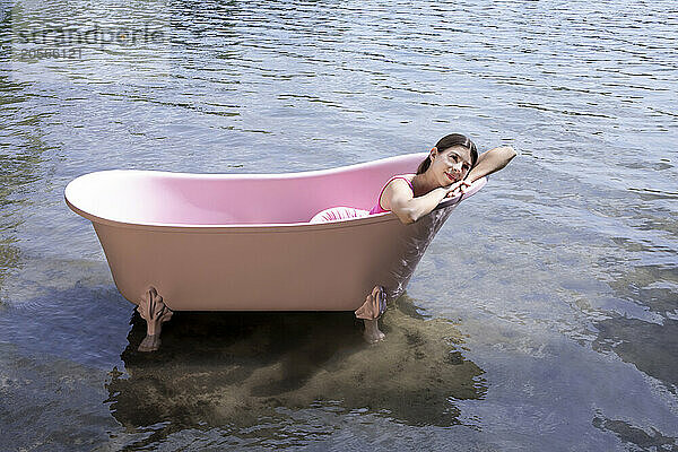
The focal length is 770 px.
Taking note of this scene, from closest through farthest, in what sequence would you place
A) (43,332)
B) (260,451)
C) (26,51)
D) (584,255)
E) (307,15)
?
(260,451), (43,332), (584,255), (26,51), (307,15)

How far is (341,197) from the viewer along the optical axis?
143 inches

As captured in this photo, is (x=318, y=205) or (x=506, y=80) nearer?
(x=318, y=205)

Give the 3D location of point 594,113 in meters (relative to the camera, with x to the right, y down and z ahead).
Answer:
(2.25, -0.99, 6.74)

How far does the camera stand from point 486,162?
3018 mm

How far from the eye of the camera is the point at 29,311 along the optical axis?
3350 millimetres

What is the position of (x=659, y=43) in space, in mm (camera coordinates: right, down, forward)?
(4294, -2446, 10281)

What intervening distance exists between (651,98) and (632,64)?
1.74 m

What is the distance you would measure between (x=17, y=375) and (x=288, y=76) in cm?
595

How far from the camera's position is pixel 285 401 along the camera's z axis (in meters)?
2.73

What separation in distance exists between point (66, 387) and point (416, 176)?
156 centimetres

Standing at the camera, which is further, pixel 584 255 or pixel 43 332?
pixel 584 255

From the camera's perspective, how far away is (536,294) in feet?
11.8

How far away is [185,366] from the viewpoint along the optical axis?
2.94 meters

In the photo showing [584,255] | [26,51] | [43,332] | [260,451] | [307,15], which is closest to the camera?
[260,451]

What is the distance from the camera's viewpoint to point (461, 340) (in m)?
3.18

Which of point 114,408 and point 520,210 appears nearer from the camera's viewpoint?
point 114,408

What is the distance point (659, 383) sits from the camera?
9.42 feet

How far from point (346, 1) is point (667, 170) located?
11.0 metres

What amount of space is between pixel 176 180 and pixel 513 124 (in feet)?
12.1

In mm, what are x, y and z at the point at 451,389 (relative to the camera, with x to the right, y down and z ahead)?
(413, 600, 2820)

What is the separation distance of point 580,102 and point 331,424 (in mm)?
5407

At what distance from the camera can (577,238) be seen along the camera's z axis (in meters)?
4.21
